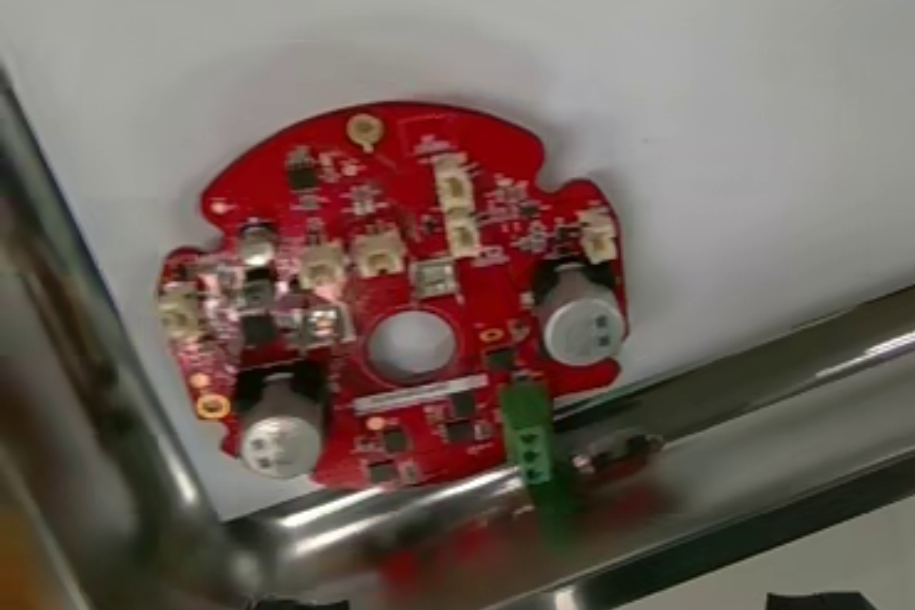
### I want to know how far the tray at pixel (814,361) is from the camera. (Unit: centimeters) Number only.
22.3

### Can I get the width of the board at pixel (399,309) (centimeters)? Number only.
9.0

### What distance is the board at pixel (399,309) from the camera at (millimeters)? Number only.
196

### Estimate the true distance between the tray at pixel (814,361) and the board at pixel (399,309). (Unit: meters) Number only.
0.096

